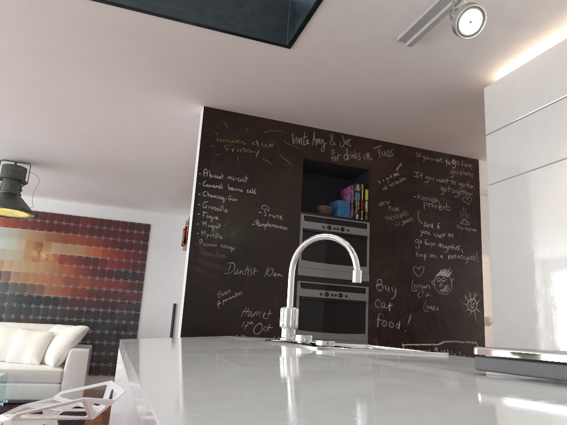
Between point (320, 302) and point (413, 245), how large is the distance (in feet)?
3.10

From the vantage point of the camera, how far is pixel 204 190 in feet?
11.4

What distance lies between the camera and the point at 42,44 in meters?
2.91

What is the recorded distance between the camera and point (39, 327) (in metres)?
5.87

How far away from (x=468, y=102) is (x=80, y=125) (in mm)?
3064

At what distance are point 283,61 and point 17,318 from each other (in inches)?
214

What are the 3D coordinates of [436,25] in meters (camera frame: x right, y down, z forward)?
(0.78, -0.96, 2.52)

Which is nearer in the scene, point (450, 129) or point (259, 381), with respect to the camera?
point (259, 381)

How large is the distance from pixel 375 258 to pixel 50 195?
477 cm

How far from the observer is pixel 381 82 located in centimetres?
312

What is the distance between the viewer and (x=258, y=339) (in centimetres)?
201

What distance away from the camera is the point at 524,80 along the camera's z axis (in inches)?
105

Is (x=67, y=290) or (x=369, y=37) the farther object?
(x=67, y=290)

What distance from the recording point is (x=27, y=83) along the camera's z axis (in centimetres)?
342

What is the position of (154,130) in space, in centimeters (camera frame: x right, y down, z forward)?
(-109, -69, 414)

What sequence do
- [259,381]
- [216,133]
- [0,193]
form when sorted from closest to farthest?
1. [259,381]
2. [216,133]
3. [0,193]

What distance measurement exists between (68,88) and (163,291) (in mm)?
4181

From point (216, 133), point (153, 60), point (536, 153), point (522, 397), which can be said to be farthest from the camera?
point (216, 133)

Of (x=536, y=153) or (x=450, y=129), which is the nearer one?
(x=536, y=153)

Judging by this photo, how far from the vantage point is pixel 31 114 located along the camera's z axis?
3.94 m

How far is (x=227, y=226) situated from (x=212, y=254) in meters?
0.23

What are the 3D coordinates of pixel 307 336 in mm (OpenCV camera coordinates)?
(77, 403, 1598)

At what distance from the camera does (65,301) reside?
6659mm
